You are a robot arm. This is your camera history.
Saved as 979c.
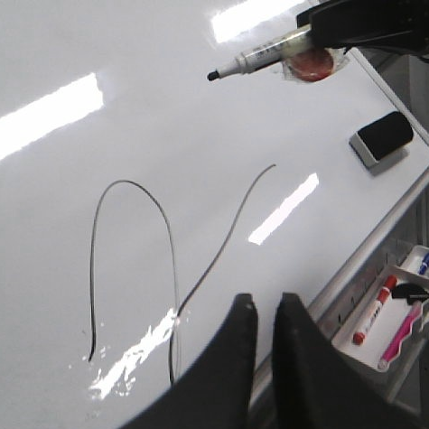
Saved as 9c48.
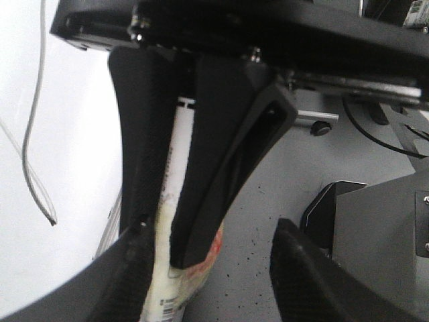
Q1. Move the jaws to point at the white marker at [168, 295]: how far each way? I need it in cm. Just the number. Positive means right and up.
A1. -1.5, -1.4

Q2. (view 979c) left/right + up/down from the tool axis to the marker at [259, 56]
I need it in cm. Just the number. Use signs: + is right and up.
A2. -0.2, +5.7

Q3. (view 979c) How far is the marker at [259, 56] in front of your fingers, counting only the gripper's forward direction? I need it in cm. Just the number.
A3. 19.4

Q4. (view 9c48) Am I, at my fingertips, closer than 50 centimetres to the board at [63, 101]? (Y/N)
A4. Y

